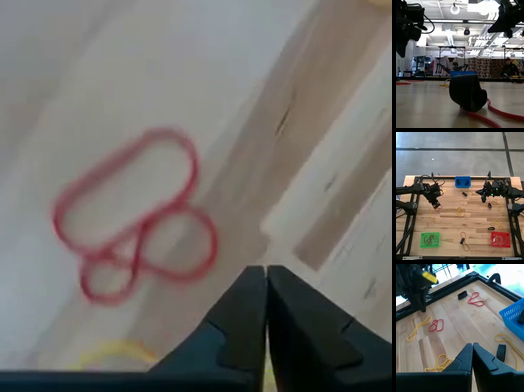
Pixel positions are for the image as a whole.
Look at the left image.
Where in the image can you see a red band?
(135, 228)

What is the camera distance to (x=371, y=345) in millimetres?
62

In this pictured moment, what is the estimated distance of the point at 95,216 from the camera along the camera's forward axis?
187 millimetres

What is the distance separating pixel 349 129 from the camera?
212mm

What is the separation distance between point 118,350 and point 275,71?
14.9cm

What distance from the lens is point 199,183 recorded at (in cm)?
19.7

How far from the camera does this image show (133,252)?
0.638 ft

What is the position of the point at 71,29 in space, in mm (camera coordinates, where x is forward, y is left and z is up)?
(173, 48, 65)

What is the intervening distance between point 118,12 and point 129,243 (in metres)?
0.097

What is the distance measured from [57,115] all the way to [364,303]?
0.188 metres

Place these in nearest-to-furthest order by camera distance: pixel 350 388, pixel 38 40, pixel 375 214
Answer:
pixel 350 388 → pixel 38 40 → pixel 375 214

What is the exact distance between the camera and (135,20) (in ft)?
0.584

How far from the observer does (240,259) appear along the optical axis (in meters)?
0.209

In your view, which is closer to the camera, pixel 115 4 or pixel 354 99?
pixel 115 4

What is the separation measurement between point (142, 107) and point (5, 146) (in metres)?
0.056

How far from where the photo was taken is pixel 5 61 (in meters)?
0.169

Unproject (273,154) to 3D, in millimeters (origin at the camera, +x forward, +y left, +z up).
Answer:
(204, -37, 20)

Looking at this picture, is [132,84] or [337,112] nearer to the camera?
[132,84]
